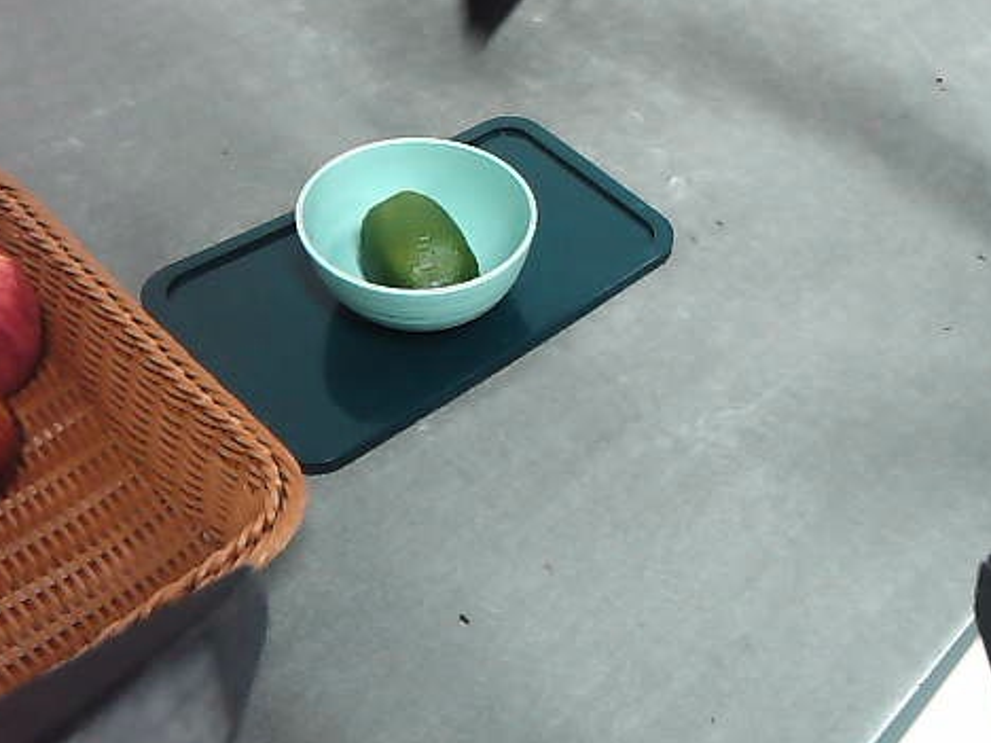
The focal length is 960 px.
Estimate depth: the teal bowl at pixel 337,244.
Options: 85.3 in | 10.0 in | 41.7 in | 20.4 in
20.4 in
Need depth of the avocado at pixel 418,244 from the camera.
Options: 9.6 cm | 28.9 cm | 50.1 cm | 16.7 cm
50.1 cm
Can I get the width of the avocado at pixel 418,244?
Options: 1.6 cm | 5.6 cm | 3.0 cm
5.6 cm
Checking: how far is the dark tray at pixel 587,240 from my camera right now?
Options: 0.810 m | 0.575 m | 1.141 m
0.575 m
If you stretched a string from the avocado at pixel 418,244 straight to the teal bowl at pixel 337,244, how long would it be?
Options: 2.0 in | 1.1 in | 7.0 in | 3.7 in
2.0 in
